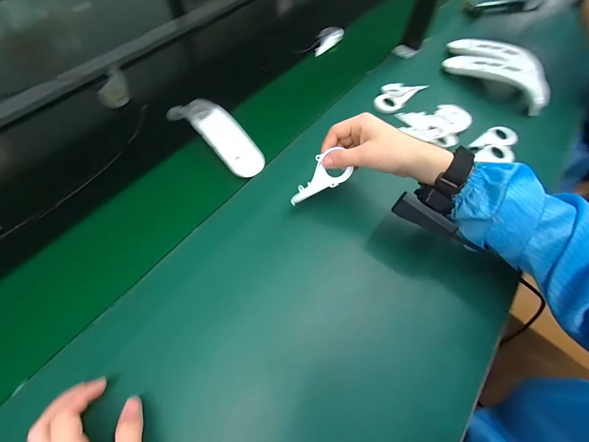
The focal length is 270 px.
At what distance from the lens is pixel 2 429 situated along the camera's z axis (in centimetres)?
28.7

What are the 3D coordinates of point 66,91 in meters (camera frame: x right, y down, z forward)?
(-0.436, -0.247, 0.517)

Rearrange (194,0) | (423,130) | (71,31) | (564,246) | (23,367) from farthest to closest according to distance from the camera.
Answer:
(71,31) > (194,0) > (423,130) > (23,367) > (564,246)

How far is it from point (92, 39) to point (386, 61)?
2069 millimetres

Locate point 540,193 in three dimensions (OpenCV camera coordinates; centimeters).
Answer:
(25.9, -2.9, 28.5)

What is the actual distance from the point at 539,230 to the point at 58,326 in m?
0.581

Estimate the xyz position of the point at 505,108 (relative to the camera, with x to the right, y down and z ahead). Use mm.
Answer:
(436, -232, 557)

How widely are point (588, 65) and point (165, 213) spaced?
887 millimetres

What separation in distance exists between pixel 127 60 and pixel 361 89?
47.8cm

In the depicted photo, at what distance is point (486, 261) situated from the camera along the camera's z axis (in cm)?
36.1

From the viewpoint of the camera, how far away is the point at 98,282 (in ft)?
1.252

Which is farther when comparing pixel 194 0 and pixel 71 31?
pixel 71 31

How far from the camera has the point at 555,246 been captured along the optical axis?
273 millimetres

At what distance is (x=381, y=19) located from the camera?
2.116 ft

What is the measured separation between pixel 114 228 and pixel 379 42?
0.707m

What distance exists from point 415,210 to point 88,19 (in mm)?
2333

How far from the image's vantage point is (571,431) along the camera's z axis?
22.5 centimetres

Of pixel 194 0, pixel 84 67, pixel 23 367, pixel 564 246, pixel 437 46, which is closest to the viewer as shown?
pixel 564 246

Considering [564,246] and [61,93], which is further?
[61,93]

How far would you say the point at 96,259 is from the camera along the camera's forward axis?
14.99 inches

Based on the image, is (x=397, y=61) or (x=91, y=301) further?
(x=397, y=61)

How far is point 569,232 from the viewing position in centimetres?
26.7

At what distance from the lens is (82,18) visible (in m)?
1.632
